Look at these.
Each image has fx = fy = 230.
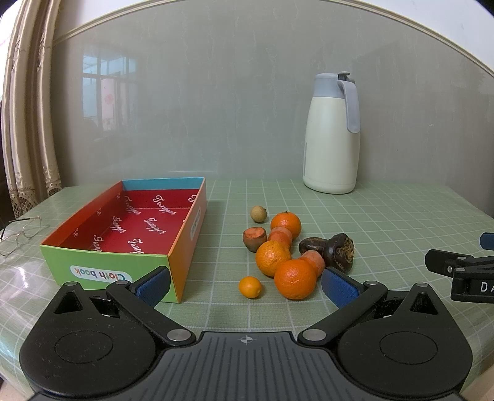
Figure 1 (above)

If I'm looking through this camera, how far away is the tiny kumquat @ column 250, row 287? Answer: 216 mm.
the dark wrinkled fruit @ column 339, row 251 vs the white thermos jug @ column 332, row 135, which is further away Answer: The white thermos jug.
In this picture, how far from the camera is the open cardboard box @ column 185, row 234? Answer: 246 mm.
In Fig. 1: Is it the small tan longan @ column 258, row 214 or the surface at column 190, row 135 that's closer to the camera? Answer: The small tan longan @ column 258, row 214.
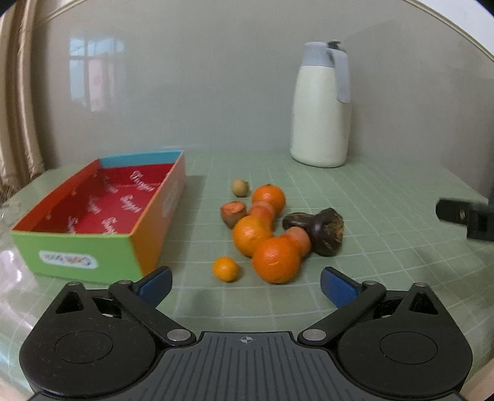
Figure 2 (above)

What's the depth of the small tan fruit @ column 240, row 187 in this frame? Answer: 335 mm.
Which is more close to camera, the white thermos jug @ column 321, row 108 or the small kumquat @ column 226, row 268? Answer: The small kumquat.
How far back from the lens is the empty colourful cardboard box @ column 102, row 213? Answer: 297 mm.
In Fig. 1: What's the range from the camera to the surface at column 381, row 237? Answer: 321 mm.
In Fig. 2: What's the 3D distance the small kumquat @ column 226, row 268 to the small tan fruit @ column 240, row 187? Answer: 164 mm.
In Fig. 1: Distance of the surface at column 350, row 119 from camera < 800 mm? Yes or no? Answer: Yes.
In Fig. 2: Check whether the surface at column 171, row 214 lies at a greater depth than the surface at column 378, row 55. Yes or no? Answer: No.
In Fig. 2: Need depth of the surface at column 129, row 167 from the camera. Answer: 366 mm.
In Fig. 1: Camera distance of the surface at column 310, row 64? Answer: 493 mm.
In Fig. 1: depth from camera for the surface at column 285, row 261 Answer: 237 mm.
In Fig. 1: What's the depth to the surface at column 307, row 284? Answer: 206 mm.
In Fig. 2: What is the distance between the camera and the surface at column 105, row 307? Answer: 81 mm.
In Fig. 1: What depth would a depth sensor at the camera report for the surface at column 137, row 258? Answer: 182 mm.
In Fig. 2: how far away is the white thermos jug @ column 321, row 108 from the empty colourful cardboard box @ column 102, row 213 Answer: 432 mm.
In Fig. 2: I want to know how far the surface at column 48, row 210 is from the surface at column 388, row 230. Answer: 454 mm.
